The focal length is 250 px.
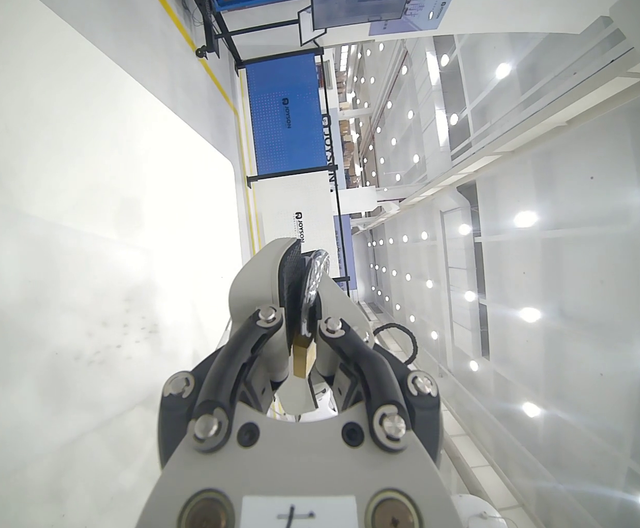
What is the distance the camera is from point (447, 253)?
19.506ft

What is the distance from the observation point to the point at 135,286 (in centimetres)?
29.6

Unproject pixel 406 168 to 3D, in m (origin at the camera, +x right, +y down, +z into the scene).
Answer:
(2.361, -2.600, 6.796)

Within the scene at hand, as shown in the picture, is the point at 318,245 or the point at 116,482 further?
the point at 318,245

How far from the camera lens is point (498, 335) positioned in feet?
15.817

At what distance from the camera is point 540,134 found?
3745 millimetres

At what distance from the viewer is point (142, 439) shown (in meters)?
0.289

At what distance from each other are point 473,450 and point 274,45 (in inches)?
323.25

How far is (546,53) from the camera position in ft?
10.945

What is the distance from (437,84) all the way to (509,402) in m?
6.812

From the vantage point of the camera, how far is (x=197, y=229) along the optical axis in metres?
0.468

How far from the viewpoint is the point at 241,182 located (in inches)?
110.94

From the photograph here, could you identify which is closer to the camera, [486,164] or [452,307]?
[486,164]

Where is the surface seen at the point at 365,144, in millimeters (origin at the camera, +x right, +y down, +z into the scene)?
(1397, -3693, 7630)

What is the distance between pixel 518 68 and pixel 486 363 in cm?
540.6

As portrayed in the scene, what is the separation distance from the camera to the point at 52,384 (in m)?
0.186

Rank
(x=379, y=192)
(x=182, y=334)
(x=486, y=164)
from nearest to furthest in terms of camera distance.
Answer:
(x=182, y=334) < (x=486, y=164) < (x=379, y=192)

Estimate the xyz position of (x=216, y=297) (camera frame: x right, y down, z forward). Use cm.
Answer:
(-22.9, 7.4, 53.4)

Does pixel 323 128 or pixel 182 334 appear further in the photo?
pixel 323 128

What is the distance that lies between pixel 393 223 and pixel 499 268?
3549 millimetres

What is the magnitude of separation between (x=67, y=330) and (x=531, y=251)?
17.734 ft

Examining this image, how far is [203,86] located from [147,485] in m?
2.578

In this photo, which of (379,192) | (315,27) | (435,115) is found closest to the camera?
(315,27)
